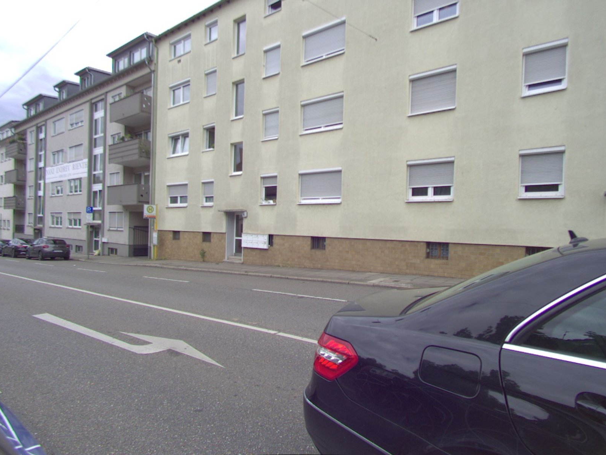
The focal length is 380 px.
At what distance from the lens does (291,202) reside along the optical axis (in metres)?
16.4

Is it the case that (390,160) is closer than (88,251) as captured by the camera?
Yes

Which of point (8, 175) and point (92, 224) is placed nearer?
point (92, 224)

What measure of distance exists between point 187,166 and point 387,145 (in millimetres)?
12414

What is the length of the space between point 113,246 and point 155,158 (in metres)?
7.95

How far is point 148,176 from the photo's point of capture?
2663 centimetres

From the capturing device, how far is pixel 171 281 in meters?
12.6

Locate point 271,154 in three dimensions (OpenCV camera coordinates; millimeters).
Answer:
(-1449, -3247, 17257)

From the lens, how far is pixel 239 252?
2036 centimetres

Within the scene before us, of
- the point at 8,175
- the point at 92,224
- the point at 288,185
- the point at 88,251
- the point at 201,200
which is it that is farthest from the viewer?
the point at 8,175

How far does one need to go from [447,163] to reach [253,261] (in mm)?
9625

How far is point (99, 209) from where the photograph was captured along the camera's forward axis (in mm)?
28972

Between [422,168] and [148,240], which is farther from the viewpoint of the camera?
[148,240]

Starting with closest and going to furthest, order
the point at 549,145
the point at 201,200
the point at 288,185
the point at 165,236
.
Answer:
the point at 549,145 < the point at 288,185 < the point at 201,200 < the point at 165,236

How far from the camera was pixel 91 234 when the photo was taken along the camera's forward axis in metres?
29.9

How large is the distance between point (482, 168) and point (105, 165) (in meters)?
26.3

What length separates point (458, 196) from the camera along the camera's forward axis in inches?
475

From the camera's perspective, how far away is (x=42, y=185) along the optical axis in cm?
3767

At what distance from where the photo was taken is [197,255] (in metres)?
20.7

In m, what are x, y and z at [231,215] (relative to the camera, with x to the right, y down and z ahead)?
(-3.66, -0.59, 19.34)

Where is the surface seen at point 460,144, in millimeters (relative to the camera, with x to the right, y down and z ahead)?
(5011, -2575, 12050)

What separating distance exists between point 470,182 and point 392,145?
120 inches

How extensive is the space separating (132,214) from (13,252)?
14.5 meters
